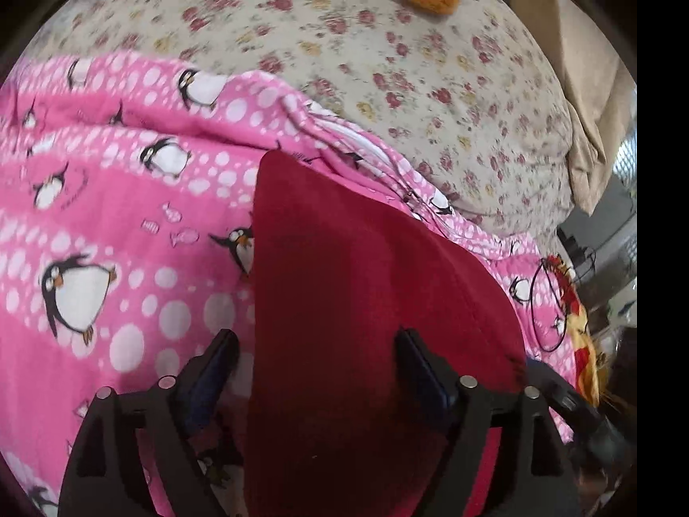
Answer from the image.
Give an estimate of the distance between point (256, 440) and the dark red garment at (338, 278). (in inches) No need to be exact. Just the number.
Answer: 3
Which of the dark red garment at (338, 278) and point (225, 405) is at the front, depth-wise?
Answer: point (225, 405)
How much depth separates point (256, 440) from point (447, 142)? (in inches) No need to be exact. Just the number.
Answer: 8
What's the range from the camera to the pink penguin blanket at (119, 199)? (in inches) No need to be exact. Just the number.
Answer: 5
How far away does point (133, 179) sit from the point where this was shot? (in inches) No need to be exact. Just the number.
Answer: 6
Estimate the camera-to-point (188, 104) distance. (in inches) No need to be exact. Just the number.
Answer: 6
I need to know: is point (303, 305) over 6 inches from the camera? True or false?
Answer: False.
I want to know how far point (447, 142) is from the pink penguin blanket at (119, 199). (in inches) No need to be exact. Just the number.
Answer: 15
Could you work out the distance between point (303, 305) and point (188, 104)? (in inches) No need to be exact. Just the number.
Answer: 8
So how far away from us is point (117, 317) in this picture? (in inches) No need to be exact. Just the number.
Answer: 3
